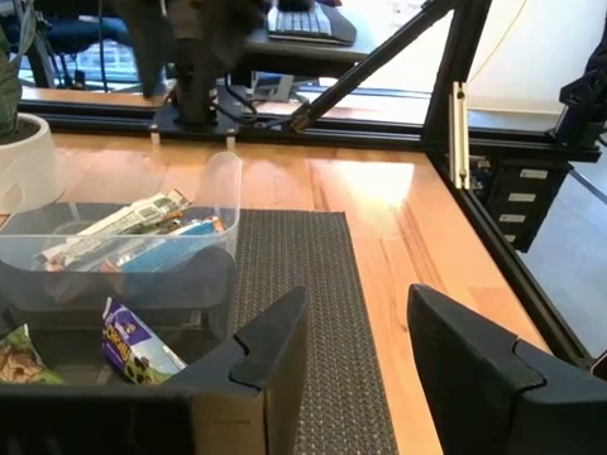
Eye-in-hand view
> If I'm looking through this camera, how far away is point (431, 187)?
Measured from the camera, point (431, 187) is 22.2 inches away.
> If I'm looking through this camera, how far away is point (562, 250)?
Measured from the camera, point (562, 250) is 79.1 inches away.
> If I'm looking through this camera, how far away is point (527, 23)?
Measured from the camera, point (527, 23) is 116.1 inches away.
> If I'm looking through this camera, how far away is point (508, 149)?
Measured from the camera, point (508, 149) is 25.7 inches away.
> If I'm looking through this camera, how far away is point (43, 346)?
Measured from the camera, point (43, 346) is 12.0 inches away.
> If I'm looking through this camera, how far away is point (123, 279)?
Measured from the camera, point (123, 279) is 11.9 inches away.
